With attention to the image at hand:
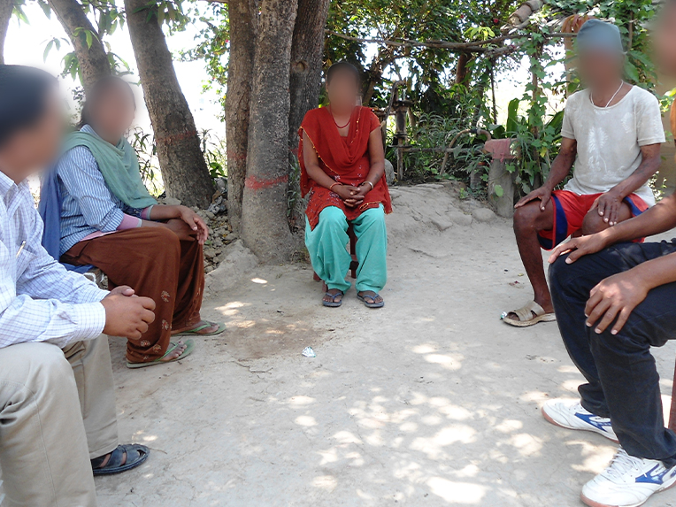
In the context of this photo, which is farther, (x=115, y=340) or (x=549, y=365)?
(x=115, y=340)

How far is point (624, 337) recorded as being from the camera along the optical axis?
72.8 inches

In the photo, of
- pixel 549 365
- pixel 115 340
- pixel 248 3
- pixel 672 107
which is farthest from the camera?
pixel 248 3

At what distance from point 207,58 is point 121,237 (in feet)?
18.8

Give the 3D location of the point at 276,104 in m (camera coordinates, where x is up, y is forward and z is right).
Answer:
(1.17, 4.60, -0.48)

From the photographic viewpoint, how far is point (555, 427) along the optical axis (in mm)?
2475

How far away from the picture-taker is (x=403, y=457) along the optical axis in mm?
2324

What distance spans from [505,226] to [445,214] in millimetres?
692

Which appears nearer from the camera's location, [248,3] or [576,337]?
[576,337]

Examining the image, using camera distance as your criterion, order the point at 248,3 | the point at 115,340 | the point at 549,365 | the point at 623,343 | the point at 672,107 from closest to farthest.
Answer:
the point at 623,343
the point at 672,107
the point at 549,365
the point at 115,340
the point at 248,3

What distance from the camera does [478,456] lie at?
231 centimetres

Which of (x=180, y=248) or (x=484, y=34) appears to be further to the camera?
(x=484, y=34)

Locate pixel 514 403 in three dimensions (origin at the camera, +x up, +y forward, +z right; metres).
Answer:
(-0.68, 2.70, 0.81)

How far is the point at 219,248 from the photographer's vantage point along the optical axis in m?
4.82

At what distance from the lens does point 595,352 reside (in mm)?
1952

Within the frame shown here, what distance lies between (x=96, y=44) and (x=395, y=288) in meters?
3.17

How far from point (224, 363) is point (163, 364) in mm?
330

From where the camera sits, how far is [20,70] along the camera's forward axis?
5.73 ft

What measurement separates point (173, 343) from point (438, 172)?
13.4ft

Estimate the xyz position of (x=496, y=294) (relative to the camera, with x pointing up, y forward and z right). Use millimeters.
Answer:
(-289, 4202, 1136)

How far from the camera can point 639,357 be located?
1.86m

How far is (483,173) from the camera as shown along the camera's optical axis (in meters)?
6.50

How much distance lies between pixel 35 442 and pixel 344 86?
314 cm
